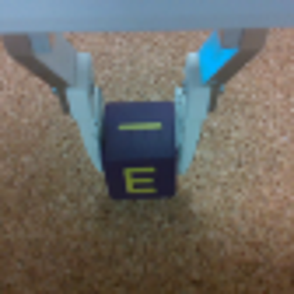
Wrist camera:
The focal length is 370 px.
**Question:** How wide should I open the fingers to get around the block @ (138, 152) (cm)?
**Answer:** 3.3 cm

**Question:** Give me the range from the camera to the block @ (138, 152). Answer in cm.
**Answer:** 17.3 cm

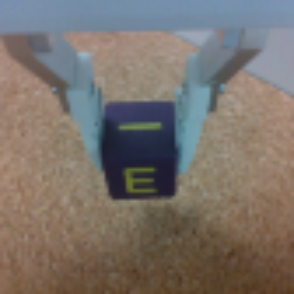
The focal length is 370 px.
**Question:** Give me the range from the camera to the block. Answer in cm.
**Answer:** 17.3 cm

